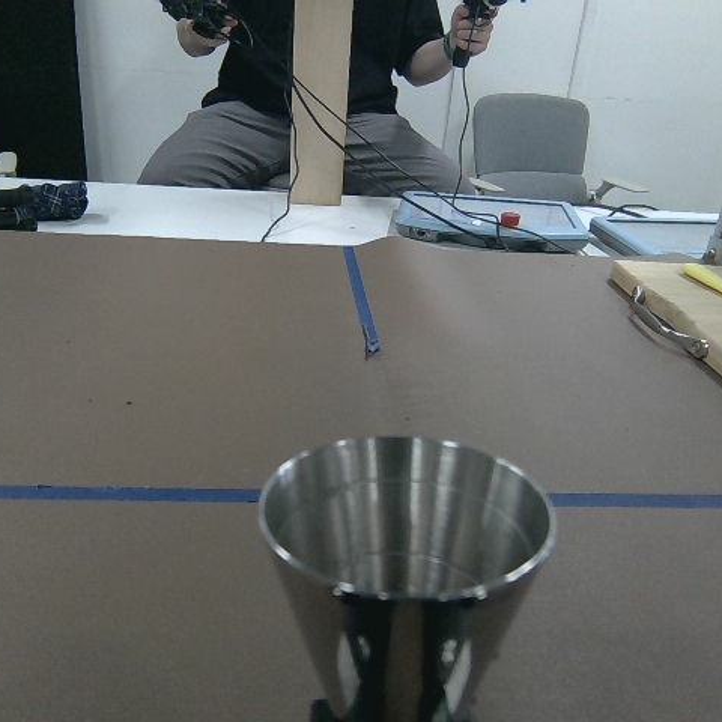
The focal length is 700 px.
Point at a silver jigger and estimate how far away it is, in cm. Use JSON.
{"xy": [411, 542], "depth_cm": 21.5}
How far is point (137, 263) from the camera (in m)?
0.60
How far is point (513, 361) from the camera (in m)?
0.47
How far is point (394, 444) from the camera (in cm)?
21.6
